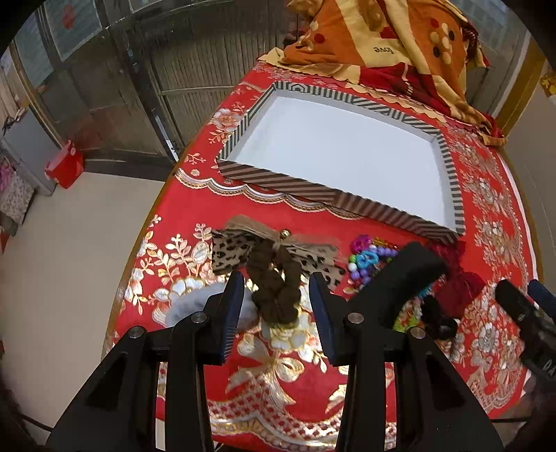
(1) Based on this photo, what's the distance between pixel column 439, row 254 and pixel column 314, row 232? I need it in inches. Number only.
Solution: 6.7
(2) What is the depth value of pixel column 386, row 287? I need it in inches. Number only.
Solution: 6.8
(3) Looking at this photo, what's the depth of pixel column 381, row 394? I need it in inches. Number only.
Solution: 1.7
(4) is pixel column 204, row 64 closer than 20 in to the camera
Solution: no
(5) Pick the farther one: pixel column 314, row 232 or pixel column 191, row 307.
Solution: pixel column 314, row 232
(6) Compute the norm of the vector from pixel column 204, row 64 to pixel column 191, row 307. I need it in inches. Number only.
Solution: 37.8
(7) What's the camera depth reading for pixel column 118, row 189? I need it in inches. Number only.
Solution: 51.2
